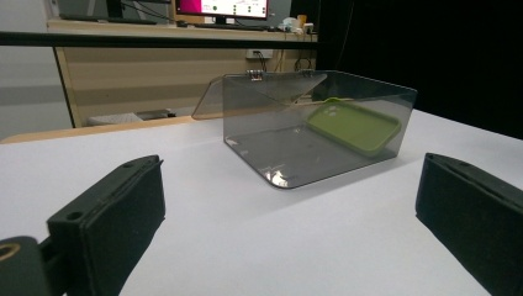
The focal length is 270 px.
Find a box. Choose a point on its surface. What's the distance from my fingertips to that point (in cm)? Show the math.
Where the fingertips would meet: pixel (284, 165), depth: about 11.4 cm
Box: pixel (315, 122), depth: about 27.8 cm
Ahead = object depth - fingertip depth = 27.8 - 11.4 = 16.4 cm
Right of the fingertips: about 4.6 cm
Down from the fingertips: about -3.4 cm
Straight-line distance = sqrt(ahead^2 + right^2 + down^2) = sqrt(16.4^2 + 4.6^2 + (-3.4)^2) = 17.4 cm
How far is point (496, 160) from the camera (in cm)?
40.8
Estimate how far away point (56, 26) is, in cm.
106.6
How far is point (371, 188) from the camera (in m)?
0.32
